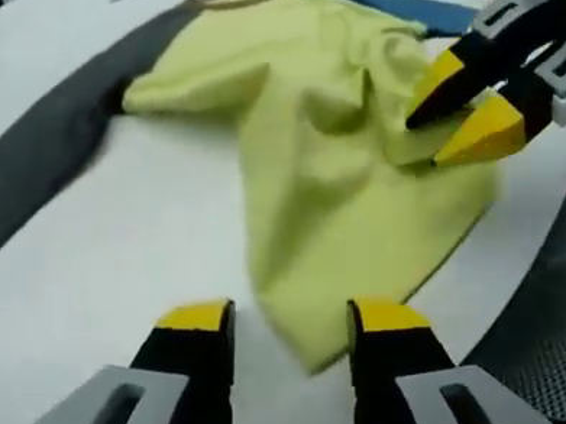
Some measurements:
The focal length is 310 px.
In this photo, of the spot at (x=200, y=213) and the spot at (x=319, y=395), the more distant one is the spot at (x=200, y=213).
As far as I can tell, the spot at (x=196, y=229) is 0.153 m from the camera.
In the depth comparison of the spot at (x=172, y=143) and the spot at (x=258, y=178), the closer one is the spot at (x=258, y=178).
Of the spot at (x=213, y=294) and the spot at (x=242, y=155), the one farther from the camera is the spot at (x=242, y=155).
The spot at (x=196, y=229) lies at a distance from the spot at (x=258, y=178) of about 0.041 m.
